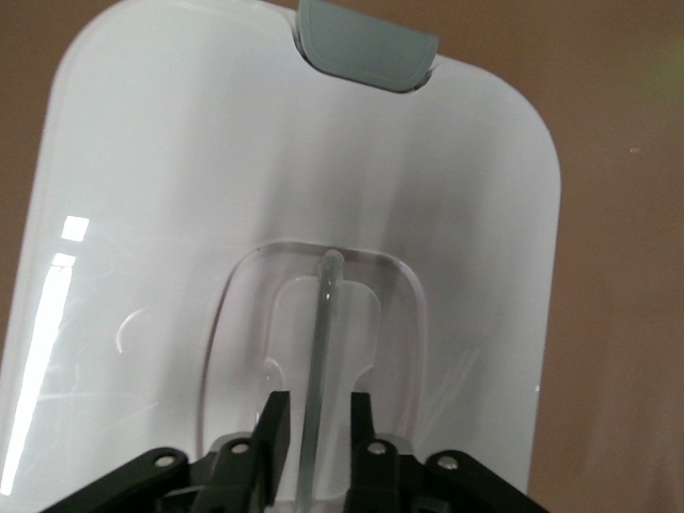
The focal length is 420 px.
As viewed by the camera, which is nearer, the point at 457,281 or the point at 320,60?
the point at 320,60

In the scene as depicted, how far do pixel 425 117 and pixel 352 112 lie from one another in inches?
1.71

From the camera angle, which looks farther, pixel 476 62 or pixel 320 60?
pixel 476 62

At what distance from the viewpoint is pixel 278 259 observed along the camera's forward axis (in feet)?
0.656

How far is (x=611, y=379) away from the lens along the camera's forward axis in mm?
413

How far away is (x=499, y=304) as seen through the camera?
0.254 meters

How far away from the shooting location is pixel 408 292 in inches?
9.38

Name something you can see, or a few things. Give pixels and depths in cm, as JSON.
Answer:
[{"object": "thin handle bar", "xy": [326, 310], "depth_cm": 19.9}, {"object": "lid", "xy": [192, 160], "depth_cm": 20.2}]

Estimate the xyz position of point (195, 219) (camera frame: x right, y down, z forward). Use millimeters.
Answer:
(-70, -19, 192)

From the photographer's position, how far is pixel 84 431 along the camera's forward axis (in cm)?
17.6

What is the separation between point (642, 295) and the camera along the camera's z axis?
1.377 feet

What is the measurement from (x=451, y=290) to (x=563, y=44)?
0.296 m

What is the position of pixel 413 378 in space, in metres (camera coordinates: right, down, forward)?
(0.039, 0.068, 0.239)

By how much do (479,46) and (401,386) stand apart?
300 millimetres

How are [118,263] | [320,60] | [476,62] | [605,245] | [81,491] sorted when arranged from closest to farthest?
[81,491]
[118,263]
[320,60]
[476,62]
[605,245]

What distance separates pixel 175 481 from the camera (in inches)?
4.17

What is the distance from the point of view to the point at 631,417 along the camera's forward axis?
42.1 centimetres

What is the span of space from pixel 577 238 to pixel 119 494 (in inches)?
16.31
